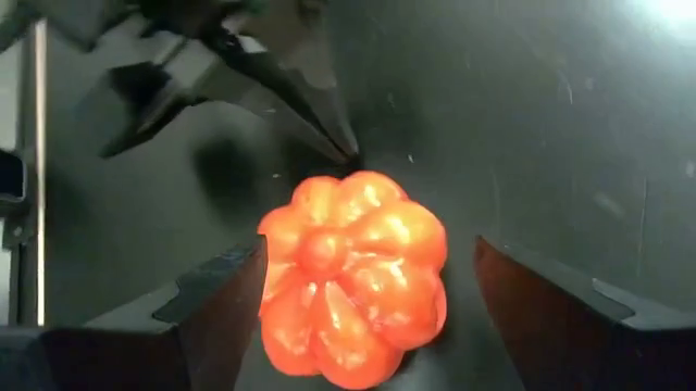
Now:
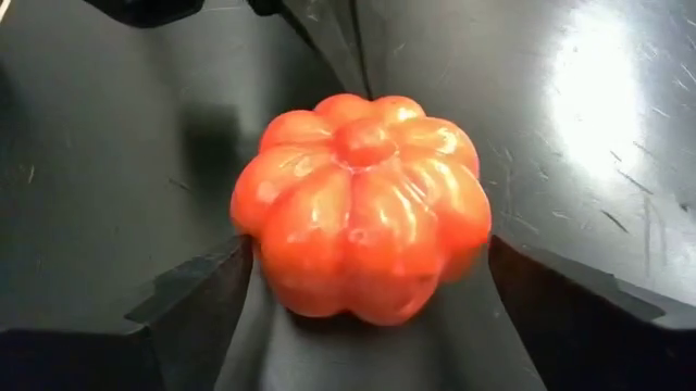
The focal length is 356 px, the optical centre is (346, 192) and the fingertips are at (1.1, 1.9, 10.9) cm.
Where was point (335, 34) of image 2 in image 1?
[292, 116]
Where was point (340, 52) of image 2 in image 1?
[302, 126]
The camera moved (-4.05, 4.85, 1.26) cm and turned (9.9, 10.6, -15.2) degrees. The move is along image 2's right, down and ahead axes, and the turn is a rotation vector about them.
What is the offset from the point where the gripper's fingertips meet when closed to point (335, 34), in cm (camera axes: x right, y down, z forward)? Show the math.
Match in image 1: (292, 116)
Lens distortion: small
Without the rotation = (292, 116) rotated by (-9.9, -10.6, 15.2) degrees = (239, 156)
Parallax in y = 156 - 34 = 122 px
Pixels from centre = 156 - 192 = -36 px
Depth = (focal length * move down - pixels from centre * move ahead) / parallax = (356 * 4.85 - (-36) * 1.26) / 122 = (1726.6 - (-45.36)) / 122 = 1771.96 / 122 = 14.5 cm
Right of the camera = (x - centre x) * depth / focal length = (335 - 346) * 14.5 / 356 = -0.4 cm
Down from the camera = (y - centre y) * depth / focal length = (34 - 192) * 14.5 / 356 = -6.4 cm
From the fingertips = (right, down, depth) - fingertips = (-0.4, -6.4, 14.5) - (1.1, 1.9, 10.9) = (-1.5, -8.3, 3.6) cm
Would the fingertips close on that exact spot? no
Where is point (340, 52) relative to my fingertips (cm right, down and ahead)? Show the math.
Match in image 1: (302, 126)
Lens distortion: small
Without the rotation = (302, 126) rotated by (-9.9, -10.6, 15.2) degrees = (246, 168)
Parallax in y = 168 - 52 = 116 px
Pixels from centre = 168 - 192 = -24 px
Depth = (focal length * move down - pixels from centre * move ahead) / parallax = (356 * 4.85 - (-24) * 1.26) / 116 = (1726.6 - (-30.24)) / 116 = 1756.84 / 116 = 15.1 cm
Right of the camera = (x - centre x) * depth / focal length = (340 - 346) * 15.1 / 356 = -0.3 cm
Down from the camera = (y - centre y) * depth / focal length = (52 - 192) * 15.1 / 356 = -5.9 cm
From the fingertips = (right, down, depth) - fingertips = (-0.3, -5.9, 15.1) - (1.1, 1.9, 10.9) = (-1.4, -7.8, 4.2) cm
Would the fingertips close on that exact spot? no
